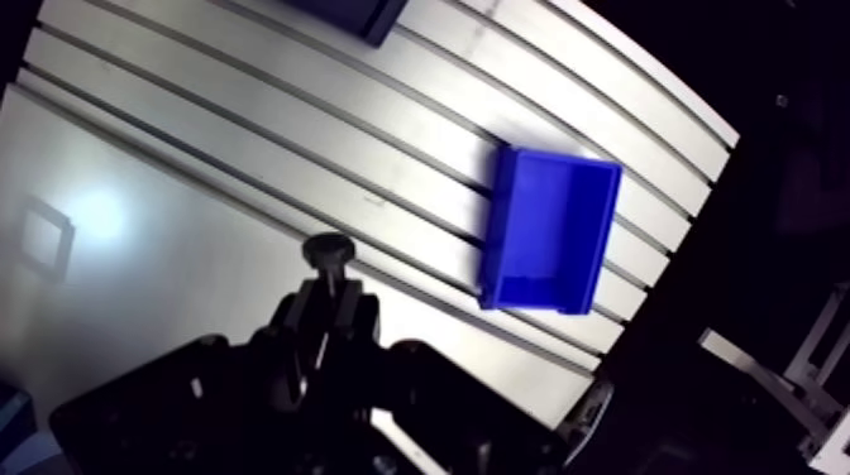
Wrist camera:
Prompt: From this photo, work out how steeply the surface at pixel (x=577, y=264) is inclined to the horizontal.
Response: approx. 84°

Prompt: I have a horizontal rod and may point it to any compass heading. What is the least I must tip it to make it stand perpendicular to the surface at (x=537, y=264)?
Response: approx. 89°

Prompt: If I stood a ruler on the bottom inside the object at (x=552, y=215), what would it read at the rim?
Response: approx. 72mm

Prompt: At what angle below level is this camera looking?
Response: approx. 74°

